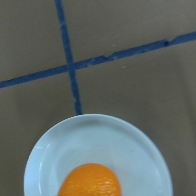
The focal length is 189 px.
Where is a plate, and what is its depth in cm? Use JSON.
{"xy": [96, 138], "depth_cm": 24.9}
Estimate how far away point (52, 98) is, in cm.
26.6
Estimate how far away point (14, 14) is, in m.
0.279
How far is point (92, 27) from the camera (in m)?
0.256
